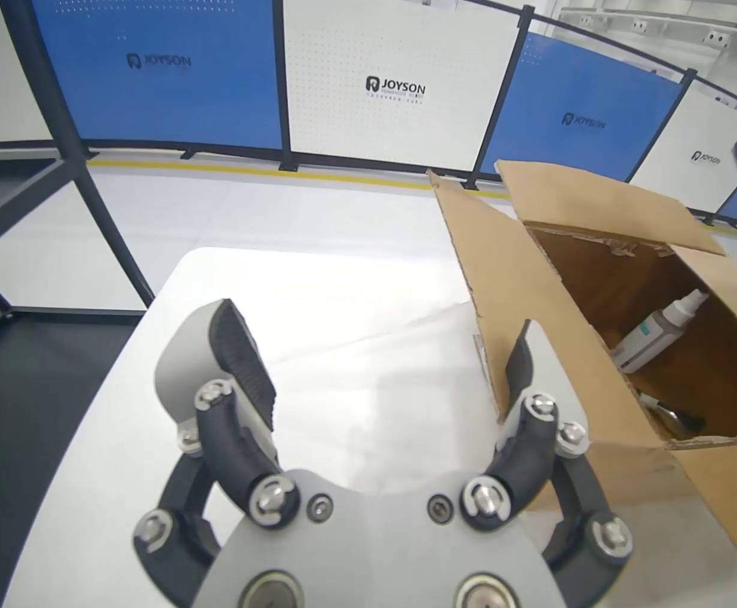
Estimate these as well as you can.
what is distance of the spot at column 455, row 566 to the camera 4.8 cm
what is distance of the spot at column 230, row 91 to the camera 183.1 cm
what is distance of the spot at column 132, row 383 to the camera 29.8 cm
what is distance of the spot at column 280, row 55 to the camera 172.4 cm
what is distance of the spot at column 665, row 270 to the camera 32.0 cm
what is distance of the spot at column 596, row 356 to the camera 17.6 cm
